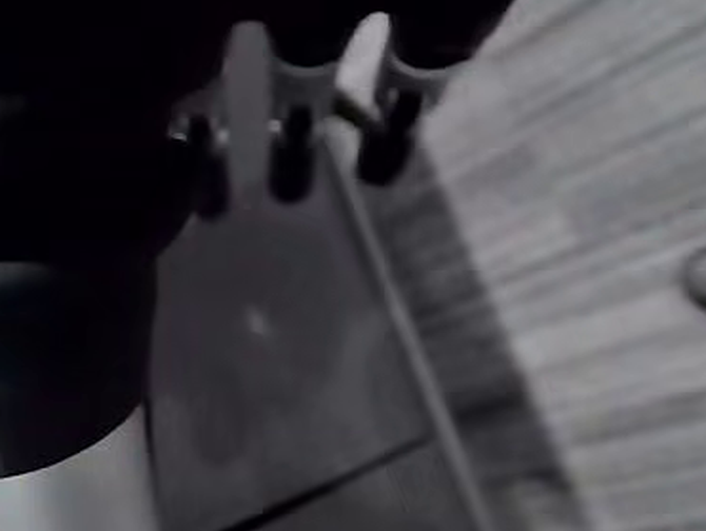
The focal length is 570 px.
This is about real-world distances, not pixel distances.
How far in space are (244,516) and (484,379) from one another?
1.318 feet

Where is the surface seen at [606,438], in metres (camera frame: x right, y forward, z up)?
(0.221, 0.565, -0.155)

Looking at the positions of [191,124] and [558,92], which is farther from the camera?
[558,92]

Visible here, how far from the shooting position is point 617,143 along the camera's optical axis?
0.55m

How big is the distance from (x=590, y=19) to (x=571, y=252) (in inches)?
8.13

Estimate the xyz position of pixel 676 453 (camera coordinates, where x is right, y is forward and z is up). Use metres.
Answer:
(0.267, 0.541, -0.158)

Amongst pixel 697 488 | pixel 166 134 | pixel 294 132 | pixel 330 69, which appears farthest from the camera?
pixel 697 488

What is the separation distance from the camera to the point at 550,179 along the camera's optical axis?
0.57 meters

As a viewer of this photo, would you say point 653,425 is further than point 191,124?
Yes

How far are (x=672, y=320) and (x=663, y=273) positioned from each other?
4.0cm

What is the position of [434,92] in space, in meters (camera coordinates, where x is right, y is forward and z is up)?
(0.019, 0.144, 0.042)

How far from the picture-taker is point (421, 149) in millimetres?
628

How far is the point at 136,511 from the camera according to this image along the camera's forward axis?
0.268ft

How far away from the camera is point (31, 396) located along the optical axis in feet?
0.20

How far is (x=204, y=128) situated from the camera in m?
0.14

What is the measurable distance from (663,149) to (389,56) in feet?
1.60

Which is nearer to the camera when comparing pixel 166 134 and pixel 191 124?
pixel 166 134

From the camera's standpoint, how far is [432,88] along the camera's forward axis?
14.1 centimetres

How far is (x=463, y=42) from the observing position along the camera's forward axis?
0.385 feet

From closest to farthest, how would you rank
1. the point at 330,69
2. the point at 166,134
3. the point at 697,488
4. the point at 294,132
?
the point at 166,134
the point at 330,69
the point at 294,132
the point at 697,488

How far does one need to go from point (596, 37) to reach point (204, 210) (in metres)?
0.51

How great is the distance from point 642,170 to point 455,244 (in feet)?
0.55

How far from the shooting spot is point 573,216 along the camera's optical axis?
1.863ft
